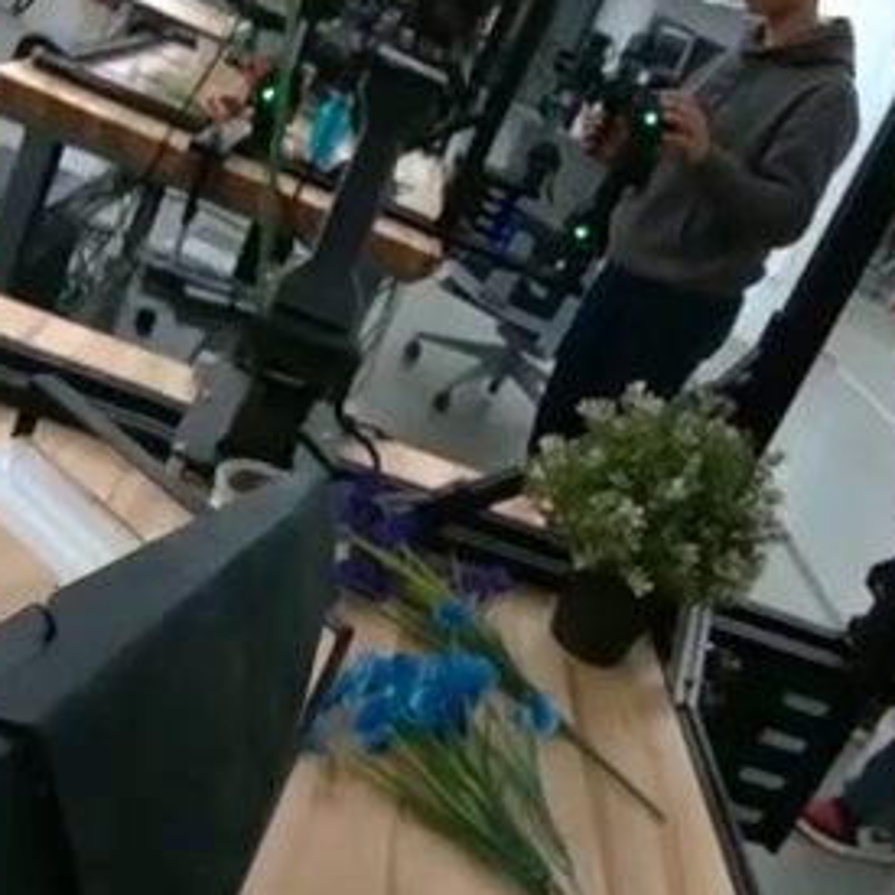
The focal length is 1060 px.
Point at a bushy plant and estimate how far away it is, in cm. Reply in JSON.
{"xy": [655, 493], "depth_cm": 75.0}
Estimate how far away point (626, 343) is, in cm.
222.7
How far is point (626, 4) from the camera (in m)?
4.745
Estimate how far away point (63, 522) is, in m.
0.448
